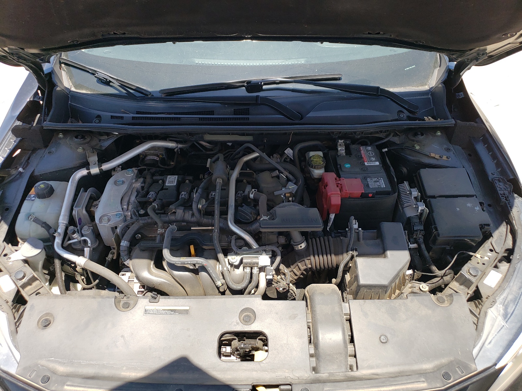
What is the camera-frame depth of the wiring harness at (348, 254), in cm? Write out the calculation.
Edges: (353, 217), (335, 284)
Physical size across the view ≈ 20.4 cm
Apparent size = √((353 − 335)² + (284 − 217)²) = 69 px
Focal length ≈ 390 px
Depth = focal length × physical size ÷ apparent size = 390 × 20.4 ÷ 69 = 115.3 cm
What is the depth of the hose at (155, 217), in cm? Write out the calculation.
Edges: (151, 204), (160, 228)
Physical size across the view ≈ 8.0 cm
Apparent size = √((160 − 151)² + (228 − 204)²) = 26 px
Depth = focal length × physical size ÷ apparent size = 390 × 8.0 ÷ 26 = 120.0 cm
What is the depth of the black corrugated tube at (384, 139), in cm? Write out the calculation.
Edges: (372, 145), (393, 133)
Physical size across the view ≈ 9.1 cm
Apparent size = √((393 − 372)² + (145 − 133)²) = 24 px
Depth = focal length × physical size ÷ apparent size = 390 × 9.1 ÷ 24 = 147.9 cm
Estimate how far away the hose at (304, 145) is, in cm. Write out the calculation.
Edges: (294, 164), (321, 143)
Physical size across the view ≈ 11.8 cm
Apparent size = √((321 − 294)² + (164 − 143)²) = 34 px
Depth = focal length × physical size ÷ apparent size = 390 × 11.8 ÷ 34 = 135.4 cm
